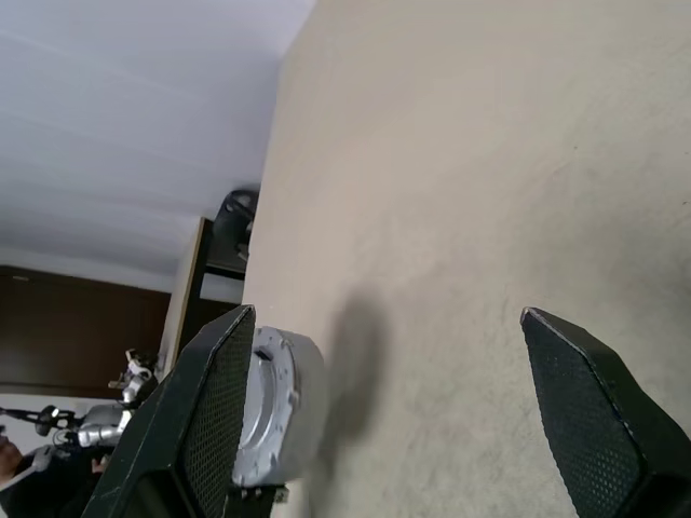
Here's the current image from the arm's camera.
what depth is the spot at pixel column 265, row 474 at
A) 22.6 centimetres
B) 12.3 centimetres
A
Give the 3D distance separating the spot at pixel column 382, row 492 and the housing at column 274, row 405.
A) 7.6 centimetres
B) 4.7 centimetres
A
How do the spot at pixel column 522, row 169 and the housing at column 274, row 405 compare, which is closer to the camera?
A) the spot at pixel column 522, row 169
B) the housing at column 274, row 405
A
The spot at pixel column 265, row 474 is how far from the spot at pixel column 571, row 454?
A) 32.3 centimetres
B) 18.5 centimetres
B
